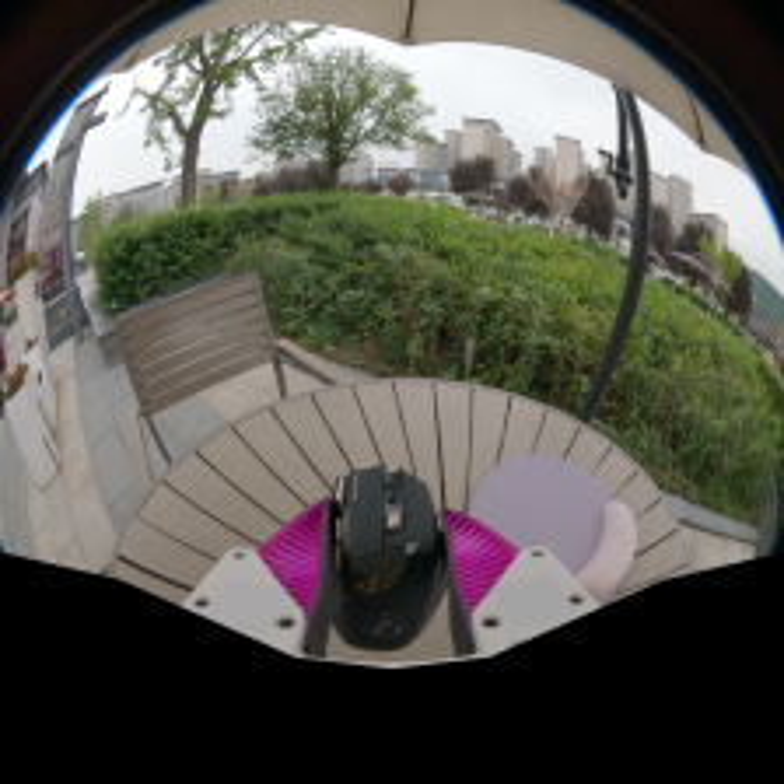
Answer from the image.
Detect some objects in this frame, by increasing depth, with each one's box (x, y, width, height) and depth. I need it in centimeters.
- purple round mouse pad: [469, 455, 143, 119]; 34.7 cm
- brown slatted chair: [116, 273, 171, 189]; 73.3 cm

